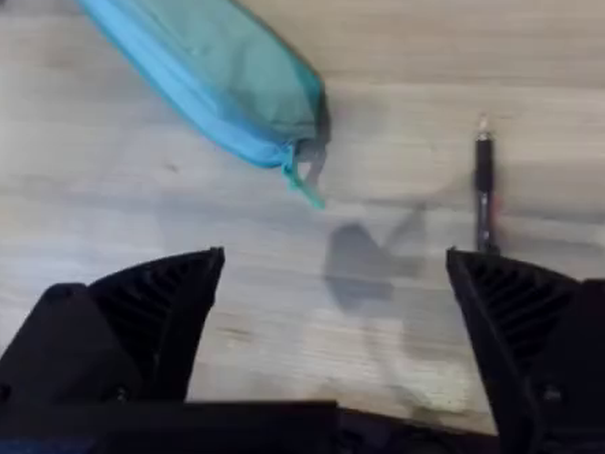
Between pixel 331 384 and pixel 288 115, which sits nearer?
pixel 288 115

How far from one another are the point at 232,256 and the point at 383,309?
0.402ft

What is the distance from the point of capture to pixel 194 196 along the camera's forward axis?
39.9cm

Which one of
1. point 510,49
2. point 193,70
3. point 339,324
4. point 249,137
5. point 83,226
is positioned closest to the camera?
point 193,70

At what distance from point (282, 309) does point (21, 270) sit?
23.8 centimetres

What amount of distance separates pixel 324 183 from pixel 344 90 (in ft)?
0.228

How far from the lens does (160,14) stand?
0.298 metres

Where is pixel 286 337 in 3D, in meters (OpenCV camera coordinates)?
(-0.012, 0.084, 0.386)

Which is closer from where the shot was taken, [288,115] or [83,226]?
[288,115]

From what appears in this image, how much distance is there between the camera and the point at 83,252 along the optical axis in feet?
1.411

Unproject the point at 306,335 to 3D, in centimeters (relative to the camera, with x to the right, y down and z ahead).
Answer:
(0.3, 8.2, 38.1)

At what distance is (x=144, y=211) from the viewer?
1.351 ft

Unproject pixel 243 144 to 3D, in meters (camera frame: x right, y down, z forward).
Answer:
(-0.037, -0.052, 0.315)

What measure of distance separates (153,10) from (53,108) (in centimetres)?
18.0

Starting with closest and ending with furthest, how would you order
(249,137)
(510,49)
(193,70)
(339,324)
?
(193,70), (249,137), (510,49), (339,324)

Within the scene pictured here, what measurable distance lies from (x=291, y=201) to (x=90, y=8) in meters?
0.180

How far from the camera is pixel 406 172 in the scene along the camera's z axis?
353 millimetres

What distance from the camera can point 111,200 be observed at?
41.9 cm

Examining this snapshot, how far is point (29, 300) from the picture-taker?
449 millimetres

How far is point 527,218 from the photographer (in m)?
0.332

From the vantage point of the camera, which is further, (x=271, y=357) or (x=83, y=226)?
(x=83, y=226)

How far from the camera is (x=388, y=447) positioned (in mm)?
356

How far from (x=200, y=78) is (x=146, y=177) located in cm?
14.5
